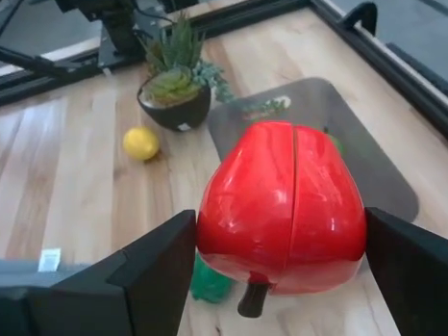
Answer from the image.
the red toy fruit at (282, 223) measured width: 5.2 cm
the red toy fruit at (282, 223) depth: 8.6 cm
